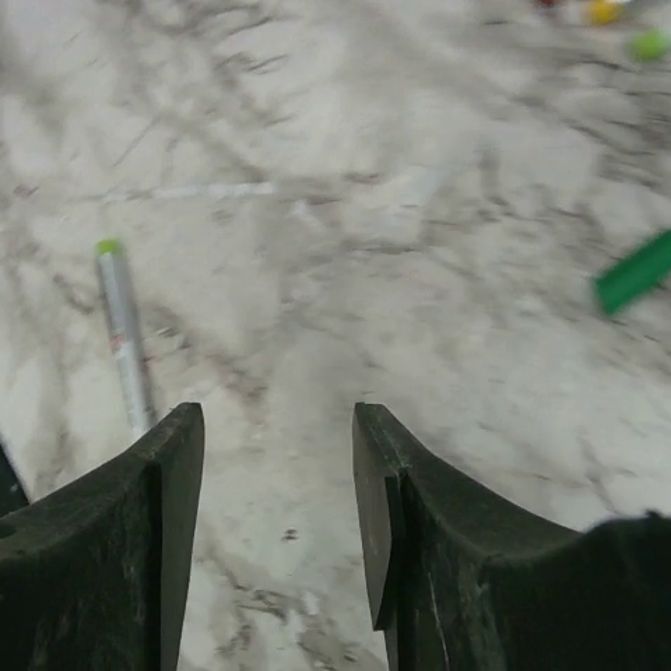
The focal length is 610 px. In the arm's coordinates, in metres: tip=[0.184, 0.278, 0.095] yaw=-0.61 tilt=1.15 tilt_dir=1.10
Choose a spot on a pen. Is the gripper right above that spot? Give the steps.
Pen: pixel (112, 262)
Going straight down, the gripper lands at: (357, 442)
Gap right in the image ≈ -0.111 m
Gap up in the image ≈ 0.086 m
Image right, in the arm's axes = (cos(yaw), sin(yaw)) = (cos(-0.61), sin(-0.61)) = (0.820, -0.573)
Image up, in the arm's axes = (-sin(yaw), cos(yaw)) = (0.573, 0.820)
Move = gap right × image right + gap up × image up = -0.111 × (0.820, -0.573) + 0.086 × (0.573, 0.820) = (-0.042, 0.134) m
Goal = tip + move = (0.184, 0.278) + (-0.042, 0.134) = (0.142, 0.412) m
Distance to move = √((-0.042)² + 0.134²) = 0.140 m
Lined up (within 0.02 m)? 0.140 ≥ 0.02, so no
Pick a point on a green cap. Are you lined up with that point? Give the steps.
Green cap: pixel (638, 273)
Going straight down, the gripper lands at: (357, 442)
Gap right in the image ≈ 0.101 m
Gap up in the image ≈ 0.051 m
Image right, in the arm's axes = (cos(yaw), sin(yaw)) = (cos(-0.61), sin(-0.61)) = (0.820, -0.573)
Image up, in the arm's axes = (-sin(yaw), cos(yaw)) = (0.573, 0.820)
Move = gap right × image right + gap up × image up = 0.101 × (0.820, -0.573) + 0.051 × (0.573, 0.820) = (0.112, -0.016) m
Goal = tip + move = (0.184, 0.278) + (0.112, -0.016) = (0.296, 0.262) m
Distance to move = √(0.112² + (-0.016)²) = 0.113 m
Lined up (within 0.02 m)? 0.113 ≥ 0.02, so no
